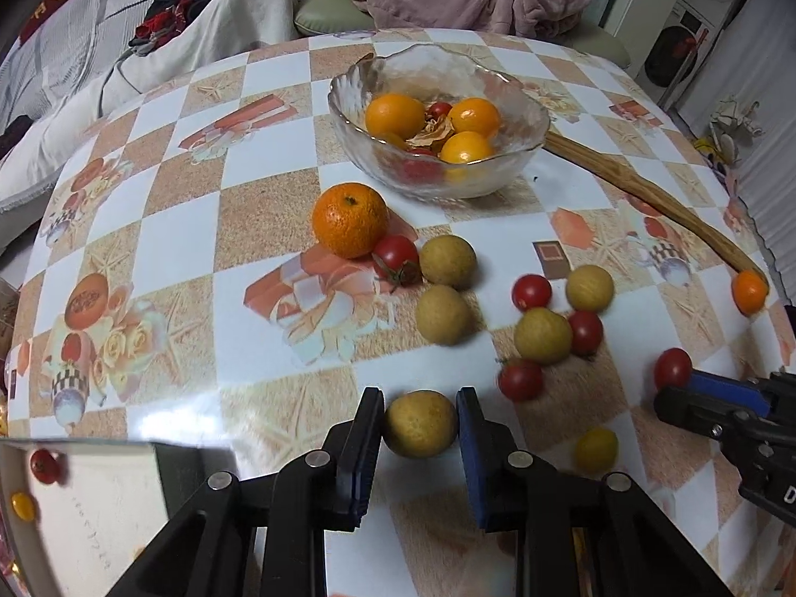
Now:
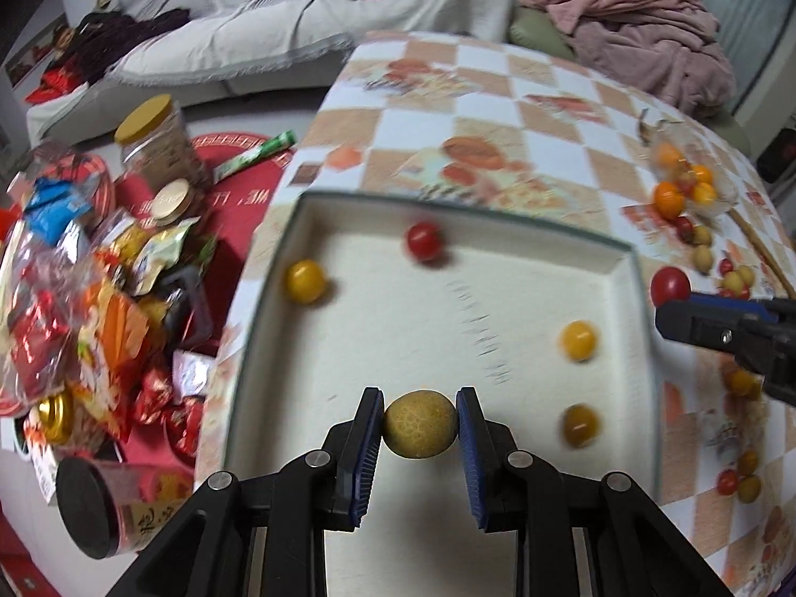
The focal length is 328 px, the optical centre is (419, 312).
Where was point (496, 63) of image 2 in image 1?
[170, 109]
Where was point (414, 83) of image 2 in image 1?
[77, 205]
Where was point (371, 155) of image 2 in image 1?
[33, 347]
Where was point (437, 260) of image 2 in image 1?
[63, 474]
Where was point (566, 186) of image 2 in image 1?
[162, 301]
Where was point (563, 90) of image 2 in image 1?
[246, 96]
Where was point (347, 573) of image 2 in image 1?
out of view
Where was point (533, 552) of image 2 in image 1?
on the gripper
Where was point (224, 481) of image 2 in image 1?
on the gripper
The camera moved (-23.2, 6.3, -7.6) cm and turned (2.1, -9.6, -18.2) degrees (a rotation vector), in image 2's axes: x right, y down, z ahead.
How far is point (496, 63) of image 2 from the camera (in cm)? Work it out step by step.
In image 1: (170, 109)
Lens distortion: too large to triangulate
Depth by eye: about 31.9 cm
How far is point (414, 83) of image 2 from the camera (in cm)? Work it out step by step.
In image 1: (77, 205)
Lens distortion: too large to triangulate
Depth by eye: about 28.5 cm
